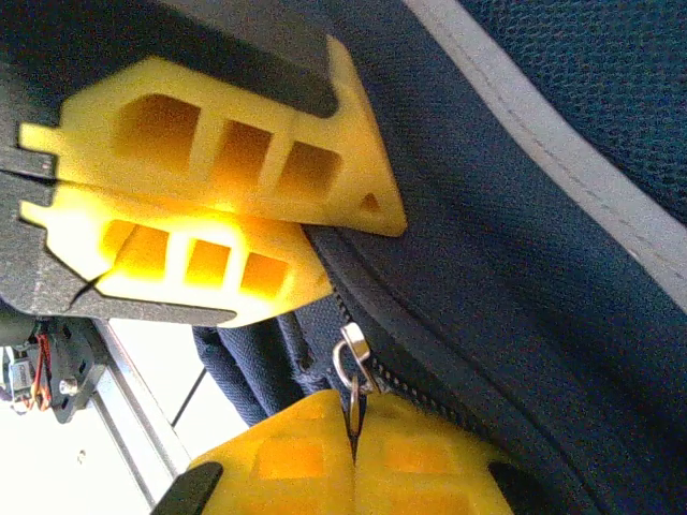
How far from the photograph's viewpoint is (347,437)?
71mm

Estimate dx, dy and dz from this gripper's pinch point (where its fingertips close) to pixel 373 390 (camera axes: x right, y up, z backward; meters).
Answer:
(0.004, 0.008, 0.007)

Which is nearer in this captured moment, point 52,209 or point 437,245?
point 52,209

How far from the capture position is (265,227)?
0.254 ft

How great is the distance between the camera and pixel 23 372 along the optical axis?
13.93 inches

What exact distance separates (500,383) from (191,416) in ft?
0.732

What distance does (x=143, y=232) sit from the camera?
0.079m

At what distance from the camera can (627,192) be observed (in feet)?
0.225

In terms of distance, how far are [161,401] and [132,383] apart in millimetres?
33

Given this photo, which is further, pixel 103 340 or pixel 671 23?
pixel 103 340

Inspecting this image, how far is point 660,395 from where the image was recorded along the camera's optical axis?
0.068 meters

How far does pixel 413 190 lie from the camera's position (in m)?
0.089

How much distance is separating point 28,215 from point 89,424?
0.999 ft

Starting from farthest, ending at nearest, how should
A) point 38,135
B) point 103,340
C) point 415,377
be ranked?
1. point 103,340
2. point 415,377
3. point 38,135

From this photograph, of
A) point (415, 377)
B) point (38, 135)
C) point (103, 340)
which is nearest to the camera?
point (38, 135)

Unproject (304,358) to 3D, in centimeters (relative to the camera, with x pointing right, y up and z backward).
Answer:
(-1.2, -3.0, -13.1)

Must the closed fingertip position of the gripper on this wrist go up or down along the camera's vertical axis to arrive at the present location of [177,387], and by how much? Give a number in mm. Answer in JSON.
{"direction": "down", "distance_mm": 41}

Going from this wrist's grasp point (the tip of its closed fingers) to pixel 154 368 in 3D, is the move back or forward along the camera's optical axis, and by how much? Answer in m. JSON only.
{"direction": "forward", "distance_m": 0.175}

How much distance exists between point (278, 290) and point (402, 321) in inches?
1.13

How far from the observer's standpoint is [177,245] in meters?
0.073

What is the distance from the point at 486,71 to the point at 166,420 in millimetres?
258

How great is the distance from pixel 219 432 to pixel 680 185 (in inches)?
9.07

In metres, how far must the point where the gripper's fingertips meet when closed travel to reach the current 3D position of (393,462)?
0.029

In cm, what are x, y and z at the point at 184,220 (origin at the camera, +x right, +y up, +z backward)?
(-2.6, 0.7, -7.0)

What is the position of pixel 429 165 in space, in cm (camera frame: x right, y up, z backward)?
(1.8, 2.0, -8.9)

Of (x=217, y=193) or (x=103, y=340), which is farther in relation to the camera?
(x=103, y=340)

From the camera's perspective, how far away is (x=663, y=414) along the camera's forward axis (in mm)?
68
